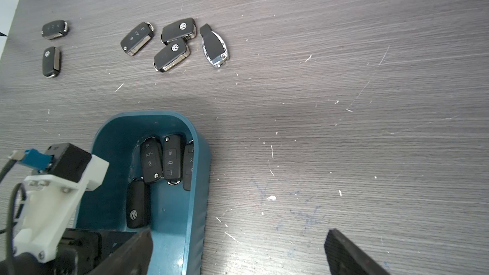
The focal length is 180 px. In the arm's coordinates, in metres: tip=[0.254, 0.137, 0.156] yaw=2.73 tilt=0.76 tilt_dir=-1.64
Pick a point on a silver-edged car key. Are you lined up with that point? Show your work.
Silver-edged car key: at (181, 29)
Spot straight below the gripper: (279, 205)
Gap right in the picture ≈ -0.156 m
Gap up in the picture ≈ 0.268 m
Picture right, in the arm's axes = (cos(yaw), sin(yaw)) = (cos(2.73), sin(2.73)) = (-0.916, 0.400)
Picture up, in the arm's axes = (-sin(yaw), cos(yaw)) = (-0.400, -0.916)
Move = gap right * picture right + gap up * picture up = -0.156 * (-0.916, 0.400) + 0.268 * (-0.400, -0.916) = (0.036, -0.308) m
Goal = tip + move = (0.254, 0.137) + (0.036, -0.308) = (0.290, -0.171) m
Distance to move = sqrt(0.036^2 + (-0.308)^2) = 0.310 m
Lined up (within 0.02 m)? 0.310 >= 0.02, so no
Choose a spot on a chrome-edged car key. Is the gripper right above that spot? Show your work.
Chrome-edged car key: at (213, 44)
Spot straight below the gripper: (279, 205)
Gap right in the picture ≈ -0.094 m
Gap up in the picture ≈ 0.228 m
Picture right, in the arm's axes = (cos(yaw), sin(yaw)) = (cos(2.73), sin(2.73)) = (-0.916, 0.400)
Picture up, in the arm's axes = (-sin(yaw), cos(yaw)) = (-0.400, -0.916)
Move = gap right * picture right + gap up * picture up = -0.094 * (-0.916, 0.400) + 0.228 * (-0.400, -0.916) = (-0.005, -0.246) m
Goal = tip + move = (0.254, 0.137) + (-0.005, -0.246) = (0.249, -0.109) m
Distance to move = sqrt((-0.005)^2 + (-0.246)^2) = 0.246 m
Lined up (within 0.02 m)? 0.246 >= 0.02, so no
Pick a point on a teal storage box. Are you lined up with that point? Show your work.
Teal storage box: at (177, 206)
Spot straight below the gripper: (279, 205)
Gap right in the picture ≈ -0.146 m
Gap up in the picture ≈ -0.006 m
Picture right, in the arm's axes = (cos(yaw), sin(yaw)) = (cos(2.73), sin(2.73)) = (-0.916, 0.400)
Picture up, in the arm's axes = (-sin(yaw), cos(yaw)) = (-0.400, -0.916)
Move = gap right * picture right + gap up * picture up = -0.146 * (-0.916, 0.400) + (-0.006) * (-0.400, -0.916) = (0.136, -0.053) m
Goal = tip + move = (0.254, 0.137) + (0.136, -0.053) = (0.390, 0.084) m
Distance to move = sqrt(0.136^2 + (-0.053)^2) = 0.146 m
Lined up (within 0.02 m)? 0.146 >= 0.02, so no
